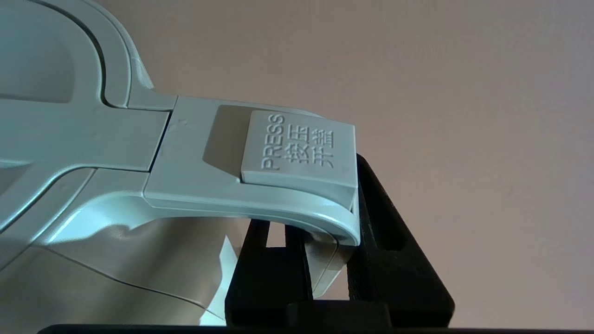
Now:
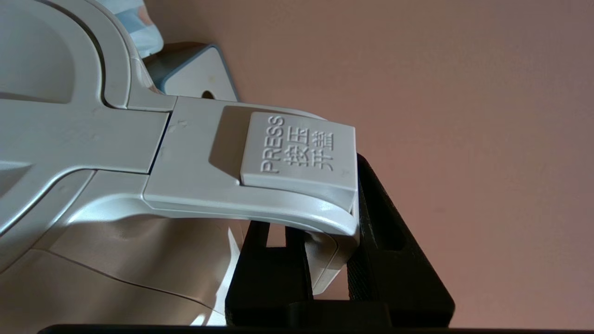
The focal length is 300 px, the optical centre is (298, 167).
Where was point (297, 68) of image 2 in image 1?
[233, 95]
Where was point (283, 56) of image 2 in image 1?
[214, 81]
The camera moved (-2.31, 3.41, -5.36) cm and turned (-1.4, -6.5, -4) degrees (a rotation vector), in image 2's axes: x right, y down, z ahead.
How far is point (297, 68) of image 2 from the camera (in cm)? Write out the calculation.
Same point in image 1: (233, 95)
Lens distortion: small
Corrected for the turn = (233, 95) rotated by (1.4, 6.5, 4) degrees = (273, 85)
Parallax in x = 273 - 297 = -24 px
Pixels from centre = 273 - 298 = -25 px
Depth = (focal length × move right - pixels from centre × move ahead) / parallax = (300 × (-2.31) - (-25) × (-5.36)) / (-24) = (-693 - 134) / (-24) = -827 / (-24) = 34.5 cm
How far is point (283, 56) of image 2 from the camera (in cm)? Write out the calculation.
Same point in image 1: (214, 81)
Lens distortion: small
Corrected for the turn = (214, 81) rotated by (1.4, 6.5, 4) degrees = (256, 71)
Parallax in x = 256 - 283 = -27 px
Pixels from centre = 256 - 298 = -42 px
Depth = (focal length × move right - pixels from centre × move ahead) / parallax = (300 × (-2.31) - (-42) × (-5.36)) / (-27) = (-693 - 225.12) / (-27) = -918.12 / (-27) = 34.0 cm
